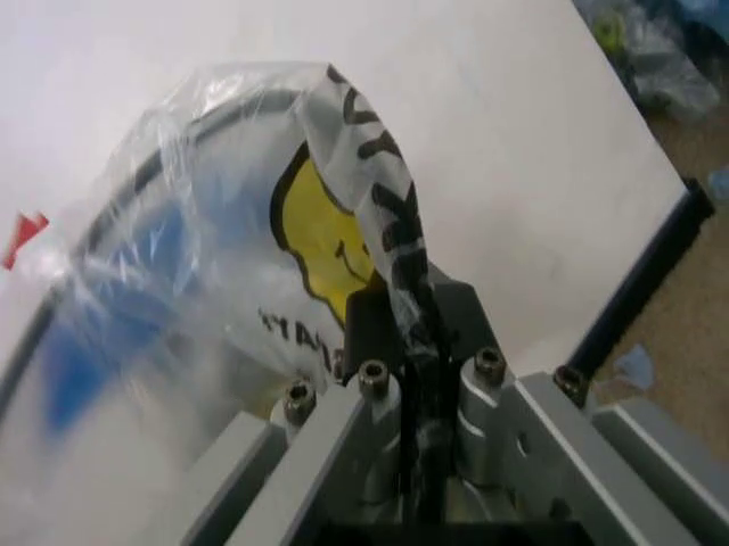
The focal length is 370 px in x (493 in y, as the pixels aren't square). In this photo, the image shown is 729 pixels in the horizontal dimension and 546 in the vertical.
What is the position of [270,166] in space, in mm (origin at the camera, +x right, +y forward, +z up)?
(-32, 130, 29)

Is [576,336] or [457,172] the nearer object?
[457,172]

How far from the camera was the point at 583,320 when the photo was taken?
0.514m

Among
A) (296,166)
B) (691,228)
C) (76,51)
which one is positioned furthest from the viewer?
(691,228)

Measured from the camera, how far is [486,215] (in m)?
0.436

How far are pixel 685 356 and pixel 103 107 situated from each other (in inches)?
27.87

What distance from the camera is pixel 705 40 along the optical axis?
56.4cm

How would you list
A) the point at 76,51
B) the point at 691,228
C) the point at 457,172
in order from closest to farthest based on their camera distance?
the point at 76,51 → the point at 457,172 → the point at 691,228

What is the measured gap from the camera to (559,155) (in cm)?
44.2

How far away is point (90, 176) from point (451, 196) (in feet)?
1.222

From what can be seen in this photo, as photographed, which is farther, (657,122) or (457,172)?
(657,122)

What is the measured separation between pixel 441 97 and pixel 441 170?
58 mm

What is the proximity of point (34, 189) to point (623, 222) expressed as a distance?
0.680 metres

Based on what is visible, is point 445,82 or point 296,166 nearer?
point 296,166

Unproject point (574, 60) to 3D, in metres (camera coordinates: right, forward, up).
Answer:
(0.247, 0.420, 0.186)

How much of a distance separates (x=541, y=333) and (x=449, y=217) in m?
0.190

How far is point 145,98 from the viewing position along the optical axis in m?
0.344

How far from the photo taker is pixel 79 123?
1.110 ft

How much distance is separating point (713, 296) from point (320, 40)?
0.551m

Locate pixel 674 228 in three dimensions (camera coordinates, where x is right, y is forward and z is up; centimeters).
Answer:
(43.9, 50.7, 4.9)

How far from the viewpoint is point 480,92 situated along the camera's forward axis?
40.4 cm

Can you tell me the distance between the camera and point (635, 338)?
53.4cm

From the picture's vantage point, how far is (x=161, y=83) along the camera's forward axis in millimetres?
343
